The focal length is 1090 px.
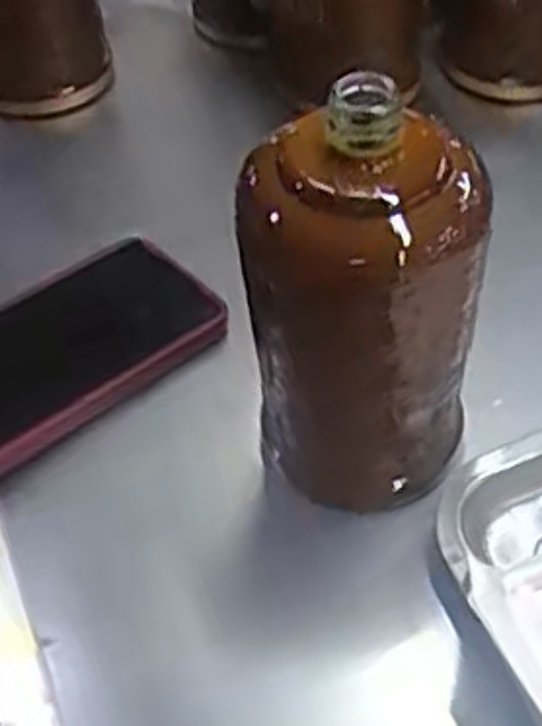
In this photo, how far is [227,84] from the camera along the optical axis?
0.752 m

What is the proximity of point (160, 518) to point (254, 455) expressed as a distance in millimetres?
53

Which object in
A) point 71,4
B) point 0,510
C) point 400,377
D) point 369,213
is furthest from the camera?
point 71,4

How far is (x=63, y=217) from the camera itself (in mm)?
667

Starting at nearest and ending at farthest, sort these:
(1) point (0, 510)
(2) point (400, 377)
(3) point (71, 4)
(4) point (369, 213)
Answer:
(4) point (369, 213) < (2) point (400, 377) < (1) point (0, 510) < (3) point (71, 4)

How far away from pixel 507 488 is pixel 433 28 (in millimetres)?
374

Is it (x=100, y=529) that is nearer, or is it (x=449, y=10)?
(x=100, y=529)

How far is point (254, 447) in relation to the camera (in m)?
0.516

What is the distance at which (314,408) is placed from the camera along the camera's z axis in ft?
1.444

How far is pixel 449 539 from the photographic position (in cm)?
44.3

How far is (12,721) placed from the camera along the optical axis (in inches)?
16.44

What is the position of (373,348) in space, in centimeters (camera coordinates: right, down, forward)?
(3.8, -0.5, 40.4)

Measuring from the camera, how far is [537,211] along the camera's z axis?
0.635 metres

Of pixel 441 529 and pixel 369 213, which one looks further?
pixel 441 529

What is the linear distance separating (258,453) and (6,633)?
13.8cm

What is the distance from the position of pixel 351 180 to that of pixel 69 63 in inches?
13.58

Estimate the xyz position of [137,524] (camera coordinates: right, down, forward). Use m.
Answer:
(-0.059, 0.072, 0.490)

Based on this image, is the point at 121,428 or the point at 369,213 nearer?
the point at 369,213

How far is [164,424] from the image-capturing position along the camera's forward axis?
519 mm

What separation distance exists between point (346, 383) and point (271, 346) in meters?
0.037

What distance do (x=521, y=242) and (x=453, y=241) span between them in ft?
0.861

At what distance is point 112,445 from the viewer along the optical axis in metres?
0.509

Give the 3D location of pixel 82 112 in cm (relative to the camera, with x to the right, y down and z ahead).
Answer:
(-11.7, -15.6, 70.6)
